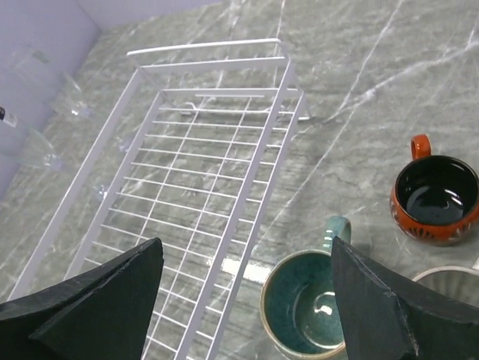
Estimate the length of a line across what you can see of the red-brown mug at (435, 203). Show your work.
Real size ≈ 8.4 cm
Opposite edges: (421, 240), (454, 158)
Apparent size = √((454 - 421)² + (240 - 158)²) = 88 px
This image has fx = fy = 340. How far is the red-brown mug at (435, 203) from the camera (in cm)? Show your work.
Depth = focal length · real size / apparent size = 340 · 8.4 / 88 = 32.5 cm
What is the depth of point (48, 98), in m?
0.491
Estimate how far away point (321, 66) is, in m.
0.517
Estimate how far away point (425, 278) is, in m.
0.266
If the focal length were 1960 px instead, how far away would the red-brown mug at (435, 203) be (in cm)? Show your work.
Depth = focal length · real size / apparent size = 1960 · 8.4 / 88 = 187.1 cm
